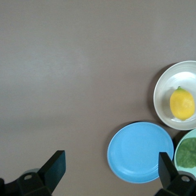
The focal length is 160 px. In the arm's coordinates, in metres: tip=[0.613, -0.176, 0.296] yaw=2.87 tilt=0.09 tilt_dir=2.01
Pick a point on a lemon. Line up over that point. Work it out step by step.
Lemon: at (182, 103)
Where the gripper would land: (112, 105)
Error right in the picture ≈ 0.181 m
Error up in the picture ≈ 0.010 m
Picture right, in the arm's axes = (cos(yaw), sin(yaw)) = (cos(2.87), sin(2.87)) = (-0.963, 0.268)
Picture up, in the arm's axes = (-sin(yaw), cos(yaw)) = (-0.268, -0.963)
Move = error right × picture right + error up × picture up = 0.181 × (-0.963, 0.268) + 0.010 × (-0.268, -0.963) = (-0.177, 0.039) m
Goal = tip + move = (0.613, -0.176) + (-0.177, 0.039) = (0.436, -0.137) m
Length of the move = √((-0.177)² + 0.039²) = 0.181 m
Already lined up (within 0.02 m)? 0.181 ≥ 0.02, so no
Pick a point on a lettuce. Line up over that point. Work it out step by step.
Lettuce: at (195, 152)
Where the gripper would land: (112, 105)
Error right in the picture ≈ 0.255 m
Error up in the picture ≈ -0.157 m
Picture right, in the arm's axes = (cos(yaw), sin(yaw)) = (cos(2.87), sin(2.87)) = (-0.963, 0.268)
Picture up, in the arm's axes = (-sin(yaw), cos(yaw)) = (-0.268, -0.963)
Move = error right × picture right + error up × picture up = 0.255 × (-0.963, 0.268) + (-0.157) × (-0.268, -0.963) = (-0.203, 0.220) m
Goal = tip + move = (0.613, -0.176) + (-0.203, 0.220) = (0.410, 0.044) m
Length of the move = √((-0.203)² + 0.220²) = 0.299 m
Already lined up (within 0.02 m)? 0.299 ≥ 0.02, so no
